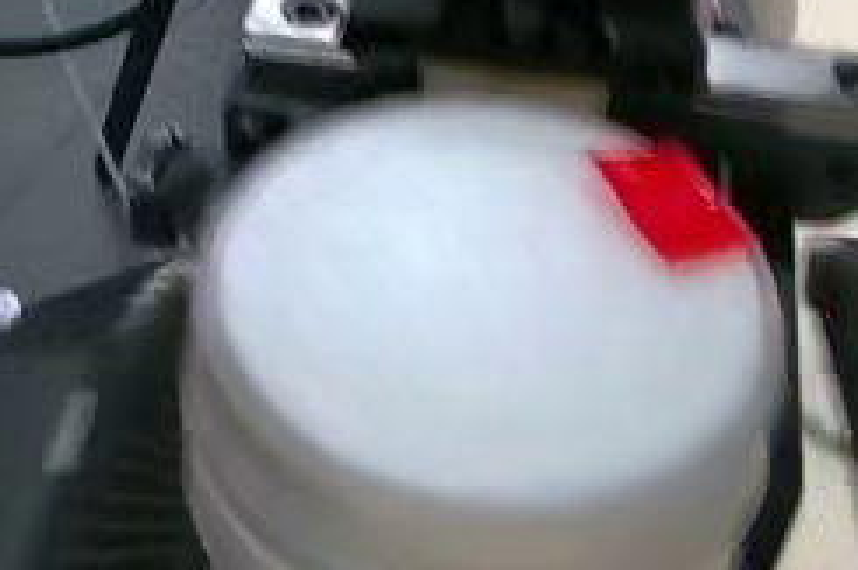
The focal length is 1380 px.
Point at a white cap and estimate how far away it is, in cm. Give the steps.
Pixel: (474, 417)
Edges: (187, 405), (775, 405)
Size in pixels = 775 - 187 = 588 px
Real size ≈ 3.8 cm
Distance from the camera = focal length · real size / size in pixels = 1380 · 3.8 / 588 = 8.9 cm
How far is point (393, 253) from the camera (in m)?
0.093
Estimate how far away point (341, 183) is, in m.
0.098
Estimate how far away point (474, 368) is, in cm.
8.6
